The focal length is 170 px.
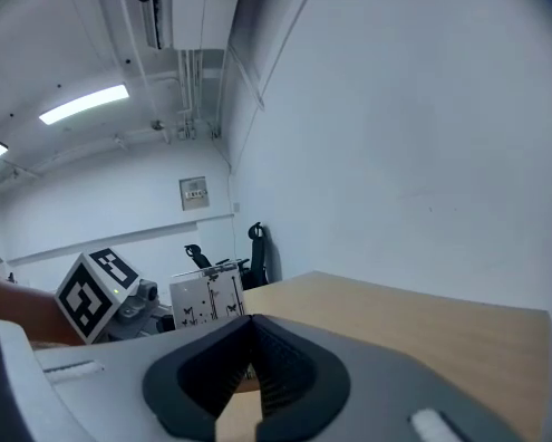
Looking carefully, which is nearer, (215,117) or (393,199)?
(393,199)

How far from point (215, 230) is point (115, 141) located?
2.484m

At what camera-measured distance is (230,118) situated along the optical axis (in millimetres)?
2403

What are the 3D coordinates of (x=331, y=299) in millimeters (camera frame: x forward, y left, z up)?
(582, -214, -288)

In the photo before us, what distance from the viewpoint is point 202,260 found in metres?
2.006

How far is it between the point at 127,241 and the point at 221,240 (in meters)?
1.765

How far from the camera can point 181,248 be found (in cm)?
267.0

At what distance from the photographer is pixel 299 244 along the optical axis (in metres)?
1.212

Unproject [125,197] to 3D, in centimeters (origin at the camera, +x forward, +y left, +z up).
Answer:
(238.9, 273.5, 50.2)

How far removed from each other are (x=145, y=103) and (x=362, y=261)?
10.972ft

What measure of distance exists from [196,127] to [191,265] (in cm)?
256.0

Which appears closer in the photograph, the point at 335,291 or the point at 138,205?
the point at 335,291

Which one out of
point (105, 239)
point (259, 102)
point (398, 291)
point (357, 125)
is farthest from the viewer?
point (105, 239)

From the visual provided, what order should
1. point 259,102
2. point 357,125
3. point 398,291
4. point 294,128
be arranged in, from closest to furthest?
point 398,291 < point 357,125 < point 294,128 < point 259,102

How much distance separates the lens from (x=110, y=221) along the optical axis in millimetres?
2240

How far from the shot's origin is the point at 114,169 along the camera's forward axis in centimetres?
233.5

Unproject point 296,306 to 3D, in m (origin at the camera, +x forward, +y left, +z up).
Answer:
(0.579, -0.080, -0.313)

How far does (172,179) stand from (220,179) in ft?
2.955

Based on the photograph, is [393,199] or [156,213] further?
[156,213]

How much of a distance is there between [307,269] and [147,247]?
2822mm

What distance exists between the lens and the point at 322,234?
3.110 feet

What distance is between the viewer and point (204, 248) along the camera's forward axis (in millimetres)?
2800

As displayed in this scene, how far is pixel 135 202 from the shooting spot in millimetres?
2452
